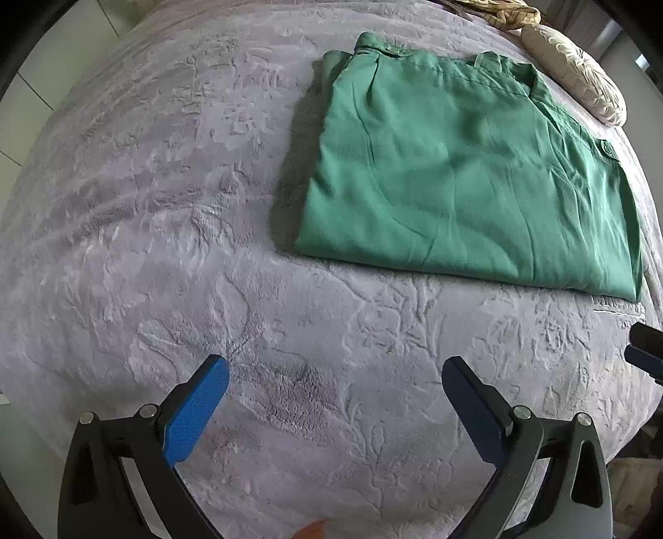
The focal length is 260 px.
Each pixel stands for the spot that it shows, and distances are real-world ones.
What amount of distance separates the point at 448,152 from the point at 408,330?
184 mm

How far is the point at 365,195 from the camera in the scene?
21.5 cm

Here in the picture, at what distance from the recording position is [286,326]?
209mm

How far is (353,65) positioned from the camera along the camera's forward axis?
240 mm

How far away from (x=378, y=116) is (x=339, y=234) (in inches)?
5.69

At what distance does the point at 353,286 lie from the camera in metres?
0.219

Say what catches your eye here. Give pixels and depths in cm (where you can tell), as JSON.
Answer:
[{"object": "crumpled beige cloth", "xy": [497, 10]}, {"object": "green garment", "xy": [463, 174], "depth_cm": 21.6}, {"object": "grey embossed blanket", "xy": [165, 207], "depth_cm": 22.0}, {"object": "patterned cushion", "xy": [580, 70]}]

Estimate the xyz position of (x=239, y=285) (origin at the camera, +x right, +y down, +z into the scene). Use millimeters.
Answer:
(-81, 3, 212)

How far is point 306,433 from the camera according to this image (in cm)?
19.2

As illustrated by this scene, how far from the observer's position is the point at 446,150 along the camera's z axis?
0.732 feet

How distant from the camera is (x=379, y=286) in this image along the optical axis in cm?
22.1

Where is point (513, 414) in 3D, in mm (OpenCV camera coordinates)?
(60, 44, 61)

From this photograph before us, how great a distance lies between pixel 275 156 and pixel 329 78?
0.141 metres

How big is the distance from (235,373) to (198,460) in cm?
10.7

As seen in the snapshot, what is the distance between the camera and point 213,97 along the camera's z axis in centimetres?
22.7
